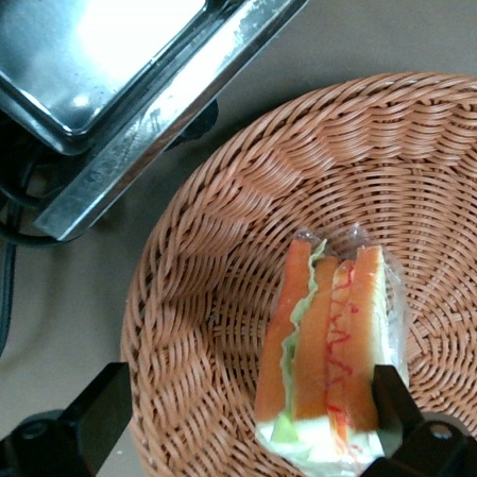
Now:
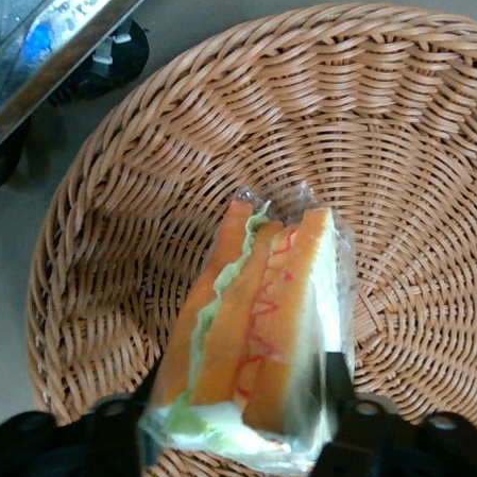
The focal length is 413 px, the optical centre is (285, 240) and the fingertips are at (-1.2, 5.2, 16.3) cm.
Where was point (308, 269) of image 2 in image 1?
[371, 302]
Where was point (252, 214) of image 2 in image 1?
[311, 251]
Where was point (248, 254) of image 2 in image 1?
[315, 289]
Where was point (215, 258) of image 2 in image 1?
[285, 293]
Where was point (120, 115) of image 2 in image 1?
[204, 173]
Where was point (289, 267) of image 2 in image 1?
[353, 300]
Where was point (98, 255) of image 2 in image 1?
[179, 292]
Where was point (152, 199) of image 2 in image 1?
[223, 240]
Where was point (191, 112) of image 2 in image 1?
[262, 167]
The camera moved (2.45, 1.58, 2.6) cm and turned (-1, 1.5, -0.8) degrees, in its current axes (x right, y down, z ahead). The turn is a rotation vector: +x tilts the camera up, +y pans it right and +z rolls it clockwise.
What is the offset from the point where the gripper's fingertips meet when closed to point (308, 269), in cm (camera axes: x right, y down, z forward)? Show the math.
In image 1: (371, 302)
Lens distortion: small
Corrected for the turn = (371, 302) rotated by (1, -1.5, 0.8) degrees = (359, 295)
Shift in x = 359 − 308 = 51 px
Pixels from centre = 359 − 285 = 74 px
Depth = (focal length × move right − pixels from centre × move ahead) ÷ shift = (413 × 2.45 − 74 × 2.6) ÷ 51 = (1011.85 − 192.4) ÷ 51 = 819.45 ÷ 51 = 16.1 cm
Right of the camera = (x − centre x) × depth ÷ focal length = (308 − 285) × 16.1 ÷ 413 = 0.9 cm
Down from the camera = (y − centre y) × depth ÷ focal length = (269 − 240) × 16.1 ÷ 413 = 1.1 cm
Offset = (right, down, depth) − fingertips = (0.9, 1.1, 16.1) − (-1.2, 5.2, 16.3) = (2.1, -4.1, -0.2) cm
Is that point where the fingertips would close? no
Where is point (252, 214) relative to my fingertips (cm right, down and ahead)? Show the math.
In image 1: (311, 251)
Lens distortion: small
Corrected for the turn = (311, 251) rotated by (1, -1.5, 0.8) degrees = (300, 244)
Shift in x = 300 − 252 = 48 px
Pixels from centre = 300 − 285 = 15 px
Depth = (focal length × move right − pixels from centre × move ahead) ÷ shift = (413 × 2.45 − 15 × 2.6) ÷ 48 = (1011.85 − 39) ÷ 48 = 972.85 ÷ 48 = 20.3 cm
Right of the camera = (x − centre x) × depth ÷ focal length = (252 − 285) × 20.3 ÷ 413 = -1.6 cm
Down from the camera = (y − centre y) × depth ÷ focal length = (214 − 240) × 20.3 ÷ 413 = -1.3 cm
Offset = (right, down, depth) − fingertips = (-1.6, -1.3, 20.3) − (-1.2, 5.2, 16.3) = (-0.4, -6.5, 4.0) cm
Is that point where the fingertips would close? no
